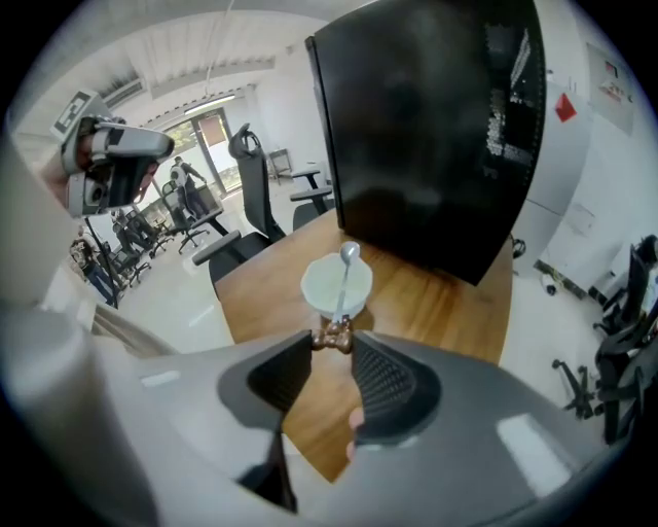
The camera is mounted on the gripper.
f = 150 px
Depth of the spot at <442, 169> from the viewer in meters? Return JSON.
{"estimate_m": 0.18}
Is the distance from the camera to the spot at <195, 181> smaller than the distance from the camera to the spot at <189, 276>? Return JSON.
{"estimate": false}
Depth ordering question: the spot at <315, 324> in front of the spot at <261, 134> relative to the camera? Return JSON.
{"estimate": true}
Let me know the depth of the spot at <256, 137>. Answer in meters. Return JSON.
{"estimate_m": 0.67}
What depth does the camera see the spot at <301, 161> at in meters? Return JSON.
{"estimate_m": 3.09}
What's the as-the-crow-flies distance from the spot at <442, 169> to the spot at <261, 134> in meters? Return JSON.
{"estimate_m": 5.27}
